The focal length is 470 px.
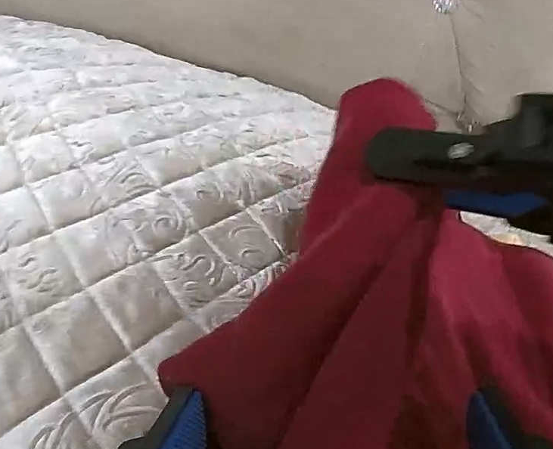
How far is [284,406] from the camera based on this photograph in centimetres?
11.3

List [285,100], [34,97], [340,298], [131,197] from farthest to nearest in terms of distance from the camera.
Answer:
[285,100], [34,97], [131,197], [340,298]

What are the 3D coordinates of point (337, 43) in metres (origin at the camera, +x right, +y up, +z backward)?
(0.047, 0.152, -0.366)

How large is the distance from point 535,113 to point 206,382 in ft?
0.348

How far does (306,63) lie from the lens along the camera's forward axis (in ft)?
1.240

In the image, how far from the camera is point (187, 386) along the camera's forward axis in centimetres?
11.9

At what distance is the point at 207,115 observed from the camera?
0.304 metres

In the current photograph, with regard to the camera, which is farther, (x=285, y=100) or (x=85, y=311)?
(x=285, y=100)

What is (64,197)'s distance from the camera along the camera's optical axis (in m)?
0.211

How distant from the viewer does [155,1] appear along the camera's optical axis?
0.357 meters

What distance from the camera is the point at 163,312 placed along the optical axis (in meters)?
0.187

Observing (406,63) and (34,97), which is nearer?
(34,97)

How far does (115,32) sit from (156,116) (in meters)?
0.152

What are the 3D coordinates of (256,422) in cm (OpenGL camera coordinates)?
(-0.6, -5.2, -11.4)

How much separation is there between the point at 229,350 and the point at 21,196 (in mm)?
146

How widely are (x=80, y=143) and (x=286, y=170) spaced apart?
12.5cm

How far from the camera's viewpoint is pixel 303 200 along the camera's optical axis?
27.1 centimetres

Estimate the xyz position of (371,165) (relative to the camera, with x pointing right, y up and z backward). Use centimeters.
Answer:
(2.9, 1.8, -14.0)

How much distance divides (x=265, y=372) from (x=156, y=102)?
231 millimetres

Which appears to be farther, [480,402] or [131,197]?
[131,197]

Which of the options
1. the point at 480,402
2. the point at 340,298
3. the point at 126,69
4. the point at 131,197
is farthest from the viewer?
the point at 126,69

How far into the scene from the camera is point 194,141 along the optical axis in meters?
0.277

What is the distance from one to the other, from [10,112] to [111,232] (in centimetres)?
11.4
